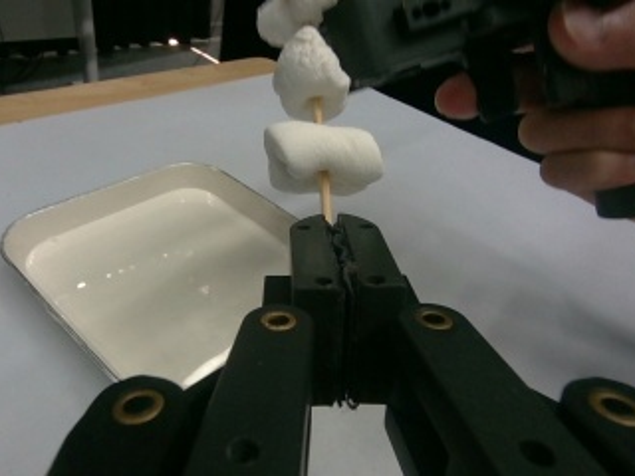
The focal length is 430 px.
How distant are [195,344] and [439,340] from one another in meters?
0.171

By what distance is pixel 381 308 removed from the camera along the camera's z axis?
7.7cm

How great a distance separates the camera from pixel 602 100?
0.541 feet

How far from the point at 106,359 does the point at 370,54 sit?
6.82 inches

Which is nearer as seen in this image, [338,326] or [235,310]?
[338,326]

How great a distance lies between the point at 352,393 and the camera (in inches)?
3.22

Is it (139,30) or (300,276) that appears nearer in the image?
(300,276)

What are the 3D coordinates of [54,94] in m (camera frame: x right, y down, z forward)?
(-0.272, -0.149, 0.426)

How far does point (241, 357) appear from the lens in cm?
6.2

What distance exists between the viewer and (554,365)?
0.262 m

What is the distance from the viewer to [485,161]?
0.471 m

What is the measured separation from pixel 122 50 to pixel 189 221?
88.98 inches

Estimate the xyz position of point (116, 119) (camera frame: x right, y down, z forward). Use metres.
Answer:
(-0.181, -0.106, 0.374)

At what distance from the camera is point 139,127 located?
1.216ft

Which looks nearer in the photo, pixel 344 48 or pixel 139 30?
pixel 344 48

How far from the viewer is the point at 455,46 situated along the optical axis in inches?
5.71

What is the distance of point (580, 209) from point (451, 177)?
129mm
